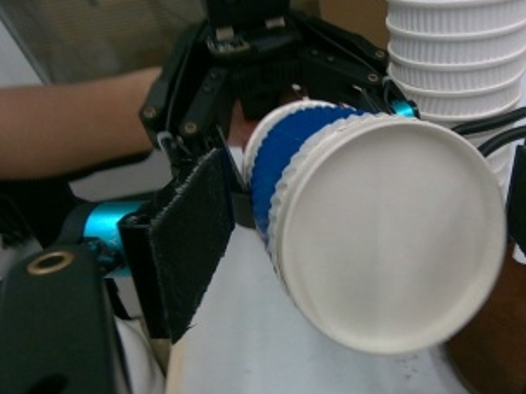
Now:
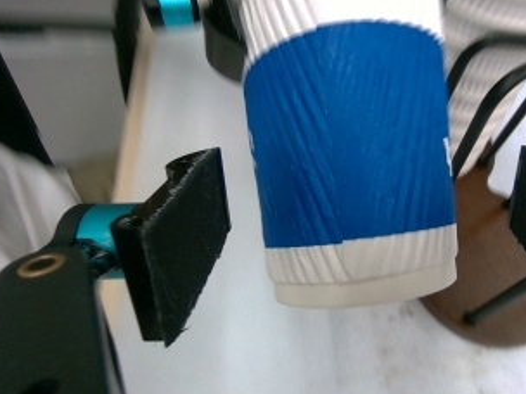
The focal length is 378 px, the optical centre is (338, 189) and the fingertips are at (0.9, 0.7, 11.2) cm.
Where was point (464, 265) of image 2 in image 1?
[509, 345]
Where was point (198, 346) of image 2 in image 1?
out of view
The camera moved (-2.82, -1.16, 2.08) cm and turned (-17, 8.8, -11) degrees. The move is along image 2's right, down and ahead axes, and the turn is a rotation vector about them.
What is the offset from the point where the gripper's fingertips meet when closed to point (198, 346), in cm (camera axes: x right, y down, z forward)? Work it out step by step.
In image 1: out of view, so can't triangulate
Estimated depth ≈ 20.1 cm
Right of the camera ≈ -7.6 cm
Down from the camera ≈ 8.4 cm
Offset = (right, down, depth) - fingertips = (-7.6, 8.4, 20.1) - (0.9, 0.7, 11.2) = (-8.5, 7.7, 8.9) cm
If I closed now, would that point be between the fingertips? no
